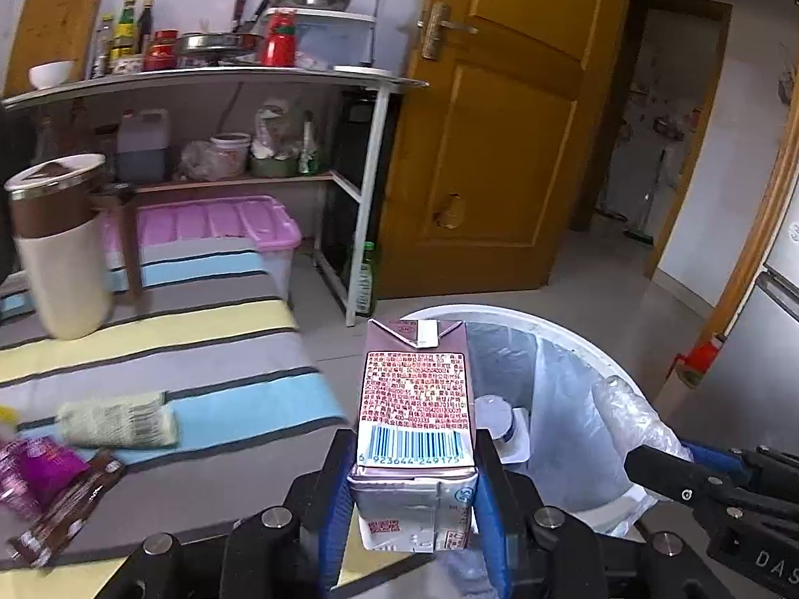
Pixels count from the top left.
1. To stop the barcode at 392,445 from being pushed sideways into the dark brown wrapper at 93,482, which side of the barcode at 392,445 should a stopper go on, left or right, as the camera sees it?
A: left
B: right
A
2. Suppose two grippers wait at opposite side edges of the image. Which one, left or right, has the shorter reach to the dark brown wrapper at 93,482?
A: right
B: left
B
